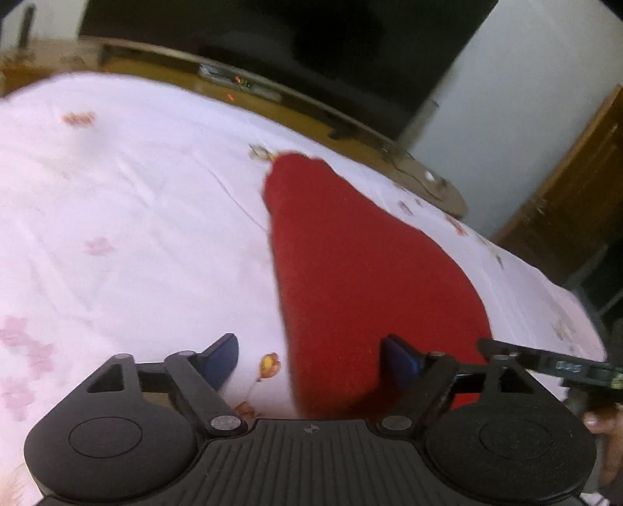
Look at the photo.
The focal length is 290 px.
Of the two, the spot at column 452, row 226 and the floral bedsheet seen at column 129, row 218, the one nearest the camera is the floral bedsheet seen at column 129, row 218.
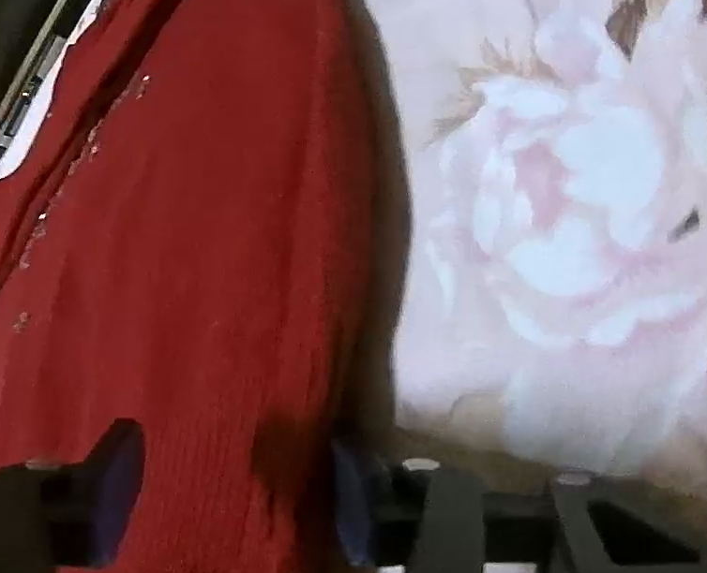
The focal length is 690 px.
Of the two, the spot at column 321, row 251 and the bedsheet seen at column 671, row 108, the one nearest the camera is the bedsheet seen at column 671, row 108.
